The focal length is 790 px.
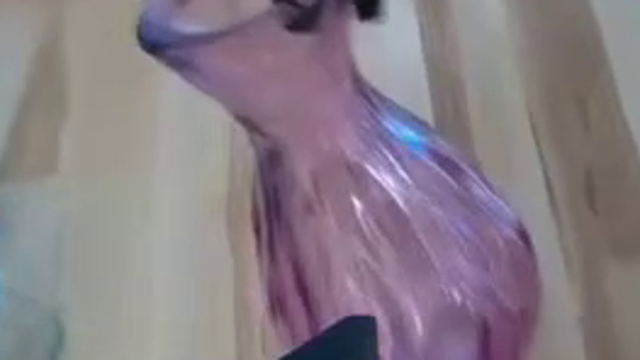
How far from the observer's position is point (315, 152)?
0.468 ft

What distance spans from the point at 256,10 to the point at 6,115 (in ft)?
1.09

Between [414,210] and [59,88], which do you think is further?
[59,88]

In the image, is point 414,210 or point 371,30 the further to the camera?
point 371,30

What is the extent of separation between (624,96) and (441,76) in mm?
88

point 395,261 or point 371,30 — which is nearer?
point 395,261

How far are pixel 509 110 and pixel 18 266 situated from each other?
0.23 metres

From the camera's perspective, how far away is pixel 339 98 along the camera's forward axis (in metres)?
0.14

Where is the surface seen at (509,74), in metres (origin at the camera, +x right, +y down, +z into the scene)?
(0.092, -0.051, 0.374)

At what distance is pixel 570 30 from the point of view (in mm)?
379

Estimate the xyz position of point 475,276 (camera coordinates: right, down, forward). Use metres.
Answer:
(0.031, 0.019, 0.154)

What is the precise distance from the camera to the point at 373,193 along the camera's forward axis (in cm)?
14.6

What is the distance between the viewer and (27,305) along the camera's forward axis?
1.155 feet

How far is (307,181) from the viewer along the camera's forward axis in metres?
0.14

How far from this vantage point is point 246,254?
35.8 cm

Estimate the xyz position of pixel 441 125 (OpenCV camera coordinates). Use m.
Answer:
(0.058, -0.026, 0.368)

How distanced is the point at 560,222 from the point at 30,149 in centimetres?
26.1

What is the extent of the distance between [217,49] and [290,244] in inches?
1.63

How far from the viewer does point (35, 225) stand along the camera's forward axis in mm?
396

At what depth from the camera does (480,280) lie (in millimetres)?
155

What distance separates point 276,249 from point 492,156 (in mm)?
217
